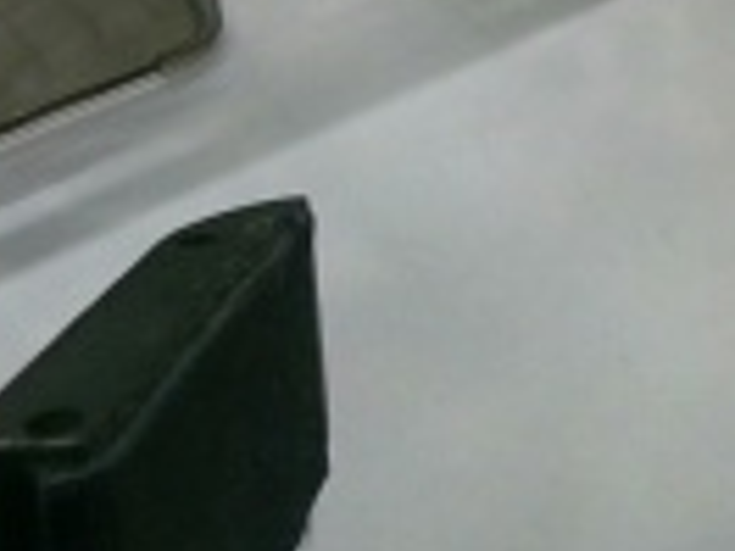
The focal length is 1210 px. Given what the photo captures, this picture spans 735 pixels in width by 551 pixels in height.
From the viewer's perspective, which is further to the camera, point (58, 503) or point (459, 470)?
point (459, 470)

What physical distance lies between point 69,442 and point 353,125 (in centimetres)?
13.4

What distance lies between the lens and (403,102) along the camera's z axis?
7.92 inches

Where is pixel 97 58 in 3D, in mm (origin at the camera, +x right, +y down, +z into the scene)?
(-40, -34, 196)

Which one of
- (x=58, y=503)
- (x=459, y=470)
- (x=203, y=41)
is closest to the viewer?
(x=58, y=503)

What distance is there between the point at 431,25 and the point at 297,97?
28mm

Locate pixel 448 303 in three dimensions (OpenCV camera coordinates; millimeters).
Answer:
(12, 4, 176)

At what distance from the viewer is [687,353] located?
6.59 inches

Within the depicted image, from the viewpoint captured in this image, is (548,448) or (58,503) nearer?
(58,503)

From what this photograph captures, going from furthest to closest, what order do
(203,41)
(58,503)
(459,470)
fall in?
1. (203,41)
2. (459,470)
3. (58,503)

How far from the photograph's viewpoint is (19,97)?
0.194 m

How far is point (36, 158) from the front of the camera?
19.7cm

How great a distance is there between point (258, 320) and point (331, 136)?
11.4 cm

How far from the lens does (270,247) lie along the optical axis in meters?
0.090

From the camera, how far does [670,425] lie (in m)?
0.160

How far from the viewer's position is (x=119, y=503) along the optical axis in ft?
0.226

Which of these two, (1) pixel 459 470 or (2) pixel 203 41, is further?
(2) pixel 203 41

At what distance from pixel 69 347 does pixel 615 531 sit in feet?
0.301

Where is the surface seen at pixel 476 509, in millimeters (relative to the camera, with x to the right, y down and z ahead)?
(14, 29, 155)

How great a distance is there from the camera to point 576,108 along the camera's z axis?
0.653 feet

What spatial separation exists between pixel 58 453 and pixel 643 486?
103mm

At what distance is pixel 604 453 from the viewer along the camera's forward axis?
15.9cm

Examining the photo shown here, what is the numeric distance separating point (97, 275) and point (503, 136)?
64 mm
